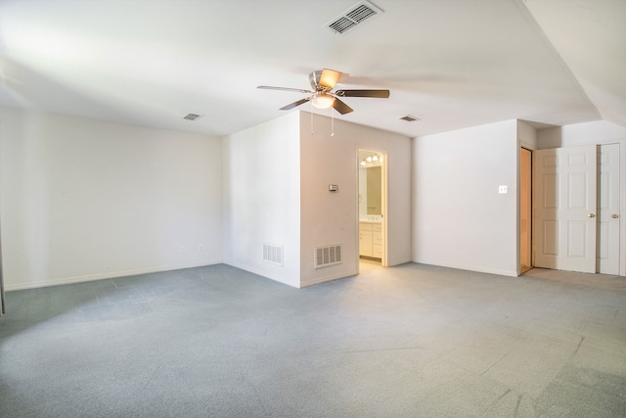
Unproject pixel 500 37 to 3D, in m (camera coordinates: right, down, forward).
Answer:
(1.51, -1.38, 2.55)

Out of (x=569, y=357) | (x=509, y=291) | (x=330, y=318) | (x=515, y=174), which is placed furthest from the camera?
(x=515, y=174)

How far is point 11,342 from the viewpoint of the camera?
2.84 meters

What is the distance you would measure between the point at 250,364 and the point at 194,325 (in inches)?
42.8

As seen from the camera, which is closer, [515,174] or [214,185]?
[515,174]

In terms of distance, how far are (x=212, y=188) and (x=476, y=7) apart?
539 cm

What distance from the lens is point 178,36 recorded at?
100 inches

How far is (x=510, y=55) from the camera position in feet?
9.40

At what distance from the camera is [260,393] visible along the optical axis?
2078 mm

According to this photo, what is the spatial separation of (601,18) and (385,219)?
4347 mm

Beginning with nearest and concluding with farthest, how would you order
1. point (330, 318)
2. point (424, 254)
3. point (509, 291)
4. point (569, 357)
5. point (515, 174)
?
point (569, 357), point (330, 318), point (509, 291), point (515, 174), point (424, 254)

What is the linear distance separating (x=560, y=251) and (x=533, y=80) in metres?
3.66

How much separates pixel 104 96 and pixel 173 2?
2.49 metres

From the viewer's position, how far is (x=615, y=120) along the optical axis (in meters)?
4.84

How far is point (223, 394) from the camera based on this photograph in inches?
81.2

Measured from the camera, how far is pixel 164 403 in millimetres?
1971

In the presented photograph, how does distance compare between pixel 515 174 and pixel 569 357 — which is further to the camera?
pixel 515 174

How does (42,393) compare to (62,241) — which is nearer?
(42,393)

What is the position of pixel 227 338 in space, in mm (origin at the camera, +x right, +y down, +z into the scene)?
(-790, 1192, 2926)

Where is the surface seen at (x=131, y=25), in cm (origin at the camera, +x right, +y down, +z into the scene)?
(-137, -138, 239)

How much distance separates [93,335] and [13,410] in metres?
1.12

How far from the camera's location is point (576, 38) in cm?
238

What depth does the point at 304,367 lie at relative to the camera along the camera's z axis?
2.39 m
